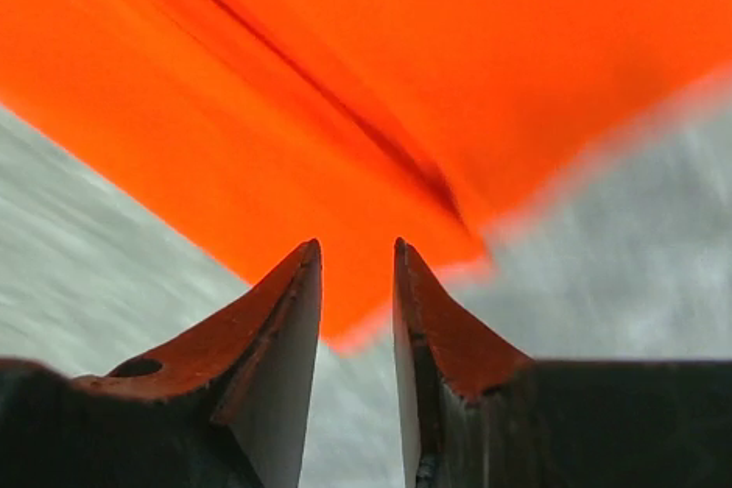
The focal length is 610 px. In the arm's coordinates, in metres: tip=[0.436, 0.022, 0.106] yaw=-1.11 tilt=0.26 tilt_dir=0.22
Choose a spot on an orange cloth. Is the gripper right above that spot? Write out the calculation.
Orange cloth: pixel (344, 28)
Spot straight below the gripper: (348, 85)
Gap right in the picture ≈ -0.001 m
Gap up in the picture ≈ 0.021 m
Picture right, in the arm's axes = (cos(yaw), sin(yaw)) = (cos(-1.11), sin(-1.11)) = (0.445, -0.896)
Picture up, in the arm's axes = (-sin(yaw), cos(yaw)) = (0.896, 0.445)
Move = gap right × picture right + gap up × picture up = -0.001 × (0.445, -0.896) + 0.021 × (0.896, 0.445) = (0.018, 0.010) m
Target = tip + move = (0.436, 0.022) + (0.018, 0.010) = (0.454, 0.032) m
Distance to move = √(0.018² + 0.010²) = 0.021 m
Lined up (within 0.02 m)? 0.021 ≥ 0.02, so no
